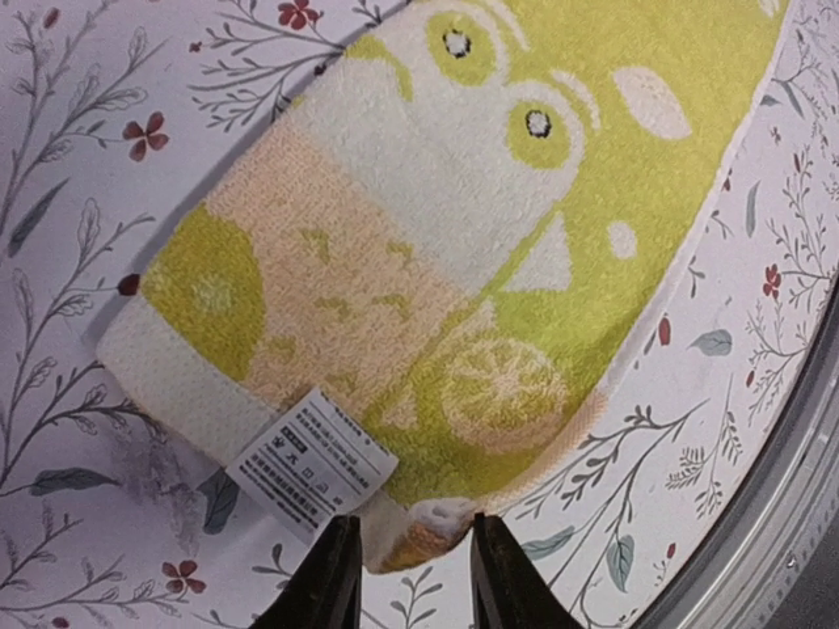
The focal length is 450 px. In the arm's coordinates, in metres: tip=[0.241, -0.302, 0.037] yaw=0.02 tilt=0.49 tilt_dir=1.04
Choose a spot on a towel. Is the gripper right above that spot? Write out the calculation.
Towel: pixel (443, 245)
Going straight down, the gripper lands at: (393, 492)
Error right in the picture ≈ 0.014 m
Error up in the picture ≈ 0.068 m
Picture right, in the arm's axes = (cos(yaw), sin(yaw)) = (cos(0.02), sin(0.02)) = (1.000, 0.020)
Picture up, in the arm's axes = (-sin(yaw), cos(yaw)) = (-0.020, 1.000)
Move = error right × picture right + error up × picture up = 0.014 × (1.000, 0.020) + 0.068 × (-0.020, 1.000) = (0.013, 0.068) m
New position = tip + move = (0.241, -0.302) + (0.013, 0.068) = (0.254, -0.234) m
Length of the move = √(0.013² + 0.068²) = 0.069 m
Lined up (within 0.02 m)? 0.069 ≥ 0.02, so no
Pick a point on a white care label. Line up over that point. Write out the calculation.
White care label: pixel (312, 468)
Going straight down, the gripper lands at: (393, 492)
Error right in the picture ≈ -0.022 m
Error up in the picture ≈ 0.008 m
Picture right, in the arm's axes = (cos(yaw), sin(yaw)) = (cos(0.02), sin(0.02)) = (1.000, 0.020)
Picture up, in the arm's axes = (-sin(yaw), cos(yaw)) = (-0.020, 1.000)
Move = error right × picture right + error up × picture up = -0.022 × (1.000, 0.020) + 0.008 × (-0.020, 1.000) = (-0.022, 0.008) m
New position = tip + move = (0.241, -0.302) + (-0.022, 0.008) = (0.219, -0.294) m
Length of the move = √((-0.022)² + 0.008²) = 0.023 m
Lined up to begin with (within 0.02 m)? 0.023 ≥ 0.02, so no
